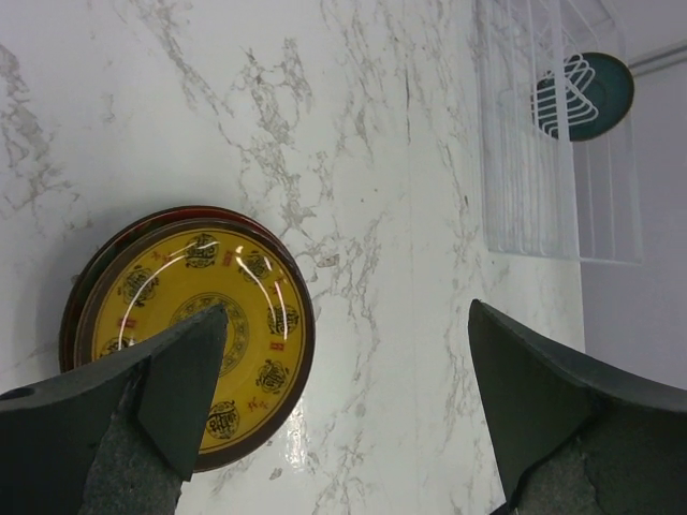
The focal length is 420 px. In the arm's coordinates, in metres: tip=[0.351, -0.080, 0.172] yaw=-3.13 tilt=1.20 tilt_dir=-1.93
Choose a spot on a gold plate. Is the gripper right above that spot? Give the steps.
Gold plate: at (240, 306)
Going straight down, the gripper lands at: (176, 321)
Gap right in the image ≈ 0.039 m
Gap up in the image ≈ 0.011 m
Image right, in the arm's axes = (cos(yaw), sin(yaw)) = (cos(-3.13), sin(-3.13)) = (-1.000, -0.012)
Image up, in the arm's axes = (-sin(yaw), cos(yaw)) = (0.012, -1.000)
Move = gap right × image right + gap up × image up = 0.039 × (-1.000, -0.012) + 0.011 × (0.012, -1.000) = (-0.039, -0.011) m
Target = tip + move = (0.351, -0.080) + (-0.039, -0.011) = (0.312, -0.091) m
Length of the move = √((-0.039)² + (-0.011)²) = 0.041 m
Lined up (within 0.02 m)? 0.041 ≥ 0.02, so no
